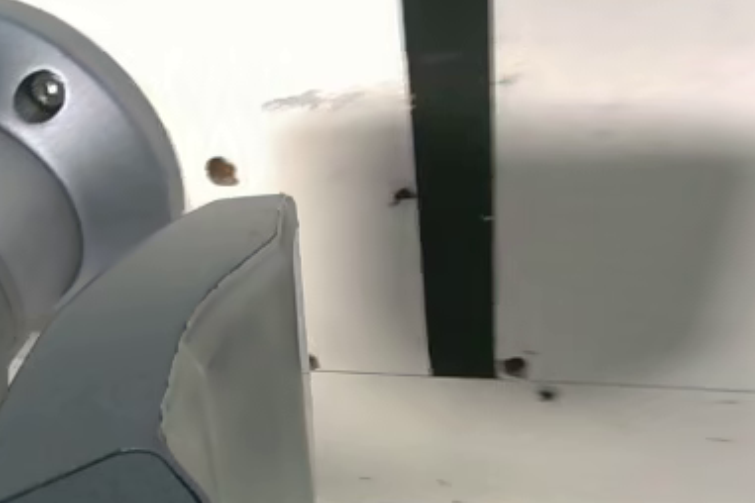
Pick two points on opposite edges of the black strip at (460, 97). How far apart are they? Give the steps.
Real size ~ 1.8 cm
Opposite edges: (412, 98), (489, 97)
Size in the image = sqrt((489 - 412)**2 + (98 - 97)**2) = 77 px
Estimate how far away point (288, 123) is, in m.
0.199
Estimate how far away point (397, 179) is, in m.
0.202
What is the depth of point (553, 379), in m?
0.230
